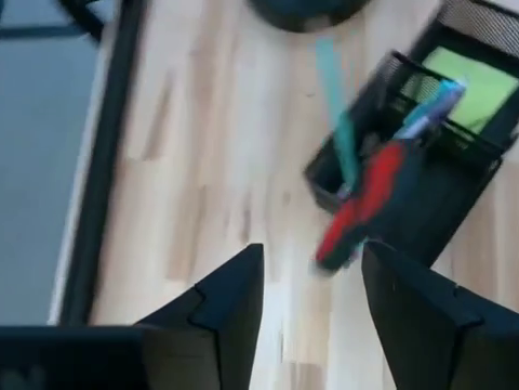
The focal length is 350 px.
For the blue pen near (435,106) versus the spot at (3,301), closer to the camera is the blue pen near (435,106).
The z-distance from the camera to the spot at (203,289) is 2.9 inches.
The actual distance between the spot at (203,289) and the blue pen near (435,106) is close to 7.5 inches.
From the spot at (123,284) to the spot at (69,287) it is 1.9 inches.
